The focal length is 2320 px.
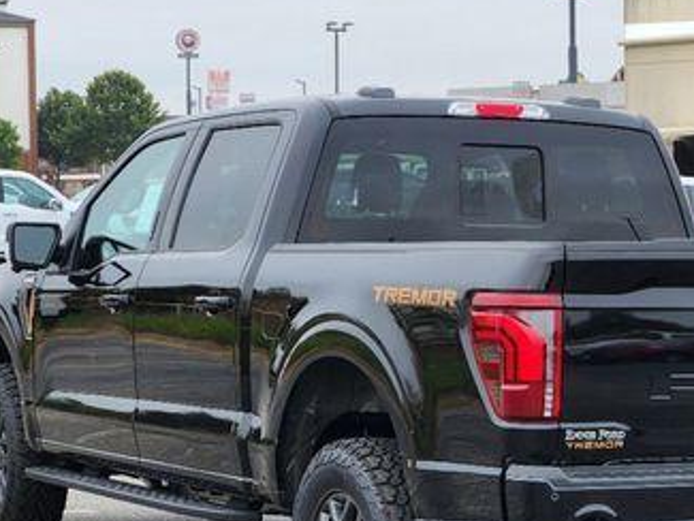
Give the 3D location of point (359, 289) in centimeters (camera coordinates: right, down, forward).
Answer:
(4, 9, 726)

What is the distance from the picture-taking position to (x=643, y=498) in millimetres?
6483

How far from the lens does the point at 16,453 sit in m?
9.97

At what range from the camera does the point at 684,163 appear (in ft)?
178

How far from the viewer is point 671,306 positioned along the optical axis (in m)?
6.60

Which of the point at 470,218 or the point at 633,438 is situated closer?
the point at 633,438

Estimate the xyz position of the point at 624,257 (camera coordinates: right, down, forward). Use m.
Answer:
(0.79, -0.01, 6.55)

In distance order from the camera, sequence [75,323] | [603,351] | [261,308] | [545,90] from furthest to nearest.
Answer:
[545,90]
[75,323]
[261,308]
[603,351]

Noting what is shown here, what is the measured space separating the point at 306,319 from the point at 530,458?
1.29 m

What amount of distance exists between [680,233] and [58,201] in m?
32.6

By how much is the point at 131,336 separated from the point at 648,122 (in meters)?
2.15

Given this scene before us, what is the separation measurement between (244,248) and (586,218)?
1371 millimetres

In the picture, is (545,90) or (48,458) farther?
(545,90)

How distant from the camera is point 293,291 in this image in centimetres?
769

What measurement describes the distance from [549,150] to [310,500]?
1953mm

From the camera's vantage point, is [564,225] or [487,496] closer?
[487,496]

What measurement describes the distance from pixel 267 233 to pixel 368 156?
18.9 inches

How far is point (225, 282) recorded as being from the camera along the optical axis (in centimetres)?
819

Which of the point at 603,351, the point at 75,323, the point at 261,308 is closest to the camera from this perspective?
the point at 603,351

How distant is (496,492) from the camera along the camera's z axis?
6506 mm

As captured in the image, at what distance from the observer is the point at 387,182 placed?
8.31 metres

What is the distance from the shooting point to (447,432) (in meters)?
6.68

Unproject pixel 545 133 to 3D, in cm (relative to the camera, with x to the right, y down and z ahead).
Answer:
(74, -47, 867)
